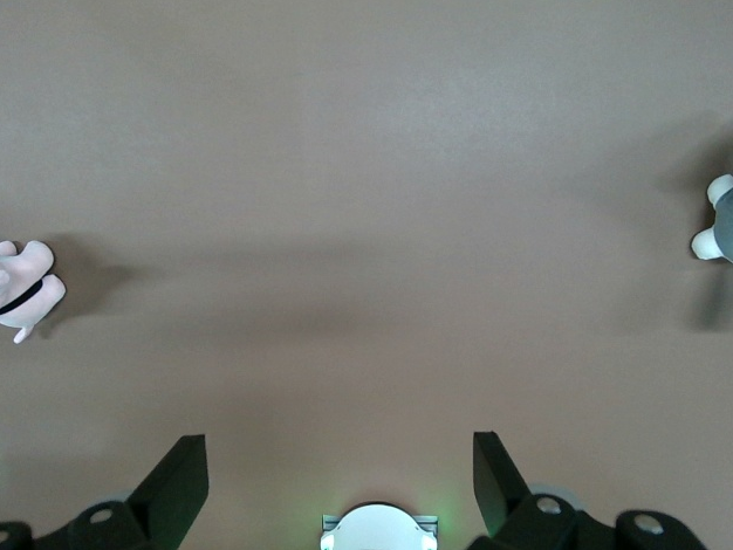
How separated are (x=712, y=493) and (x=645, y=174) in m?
0.51

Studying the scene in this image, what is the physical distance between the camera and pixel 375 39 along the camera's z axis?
56.7 centimetres

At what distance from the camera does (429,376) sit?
2.199 ft

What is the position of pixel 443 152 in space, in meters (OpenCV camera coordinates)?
(0.101, -0.161, 0.595)

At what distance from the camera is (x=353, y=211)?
0.62m

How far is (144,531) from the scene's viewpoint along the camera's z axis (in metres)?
0.11

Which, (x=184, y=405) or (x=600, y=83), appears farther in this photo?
(x=184, y=405)

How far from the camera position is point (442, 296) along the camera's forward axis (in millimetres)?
641

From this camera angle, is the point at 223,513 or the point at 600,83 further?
the point at 223,513

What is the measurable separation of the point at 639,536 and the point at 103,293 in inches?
28.57

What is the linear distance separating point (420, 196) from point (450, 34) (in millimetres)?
203

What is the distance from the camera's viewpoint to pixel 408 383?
675 millimetres

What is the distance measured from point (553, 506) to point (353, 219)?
1.768 feet

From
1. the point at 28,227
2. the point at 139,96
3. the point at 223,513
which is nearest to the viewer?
the point at 139,96

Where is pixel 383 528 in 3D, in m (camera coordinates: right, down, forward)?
(0.026, 0.386, 0.685)

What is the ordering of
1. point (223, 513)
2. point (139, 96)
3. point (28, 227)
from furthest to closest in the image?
1. point (223, 513)
2. point (28, 227)
3. point (139, 96)

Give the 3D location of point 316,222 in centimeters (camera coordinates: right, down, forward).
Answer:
(-6.8, -7.2, 62.6)

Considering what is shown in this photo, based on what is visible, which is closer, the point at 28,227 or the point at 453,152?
the point at 453,152

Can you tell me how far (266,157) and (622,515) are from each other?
0.58 m

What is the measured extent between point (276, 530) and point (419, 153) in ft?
2.12

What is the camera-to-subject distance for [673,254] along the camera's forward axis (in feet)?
2.00

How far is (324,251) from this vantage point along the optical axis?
63.4 centimetres

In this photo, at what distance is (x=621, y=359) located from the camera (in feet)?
2.13
